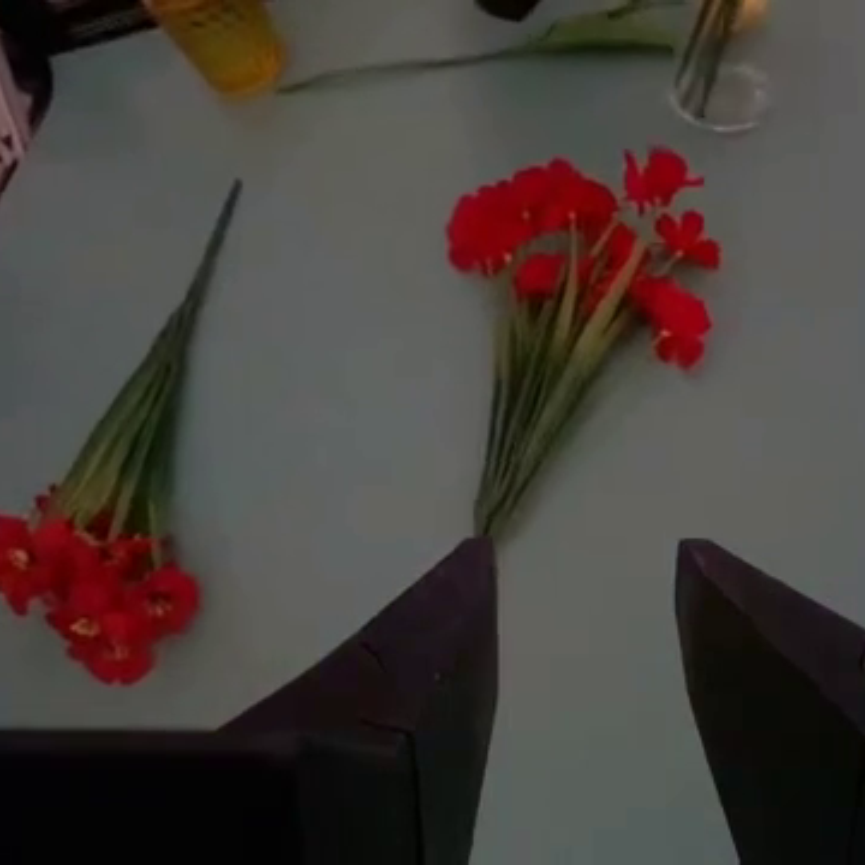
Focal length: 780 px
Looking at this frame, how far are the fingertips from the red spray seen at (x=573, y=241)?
About 27.0 centimeters
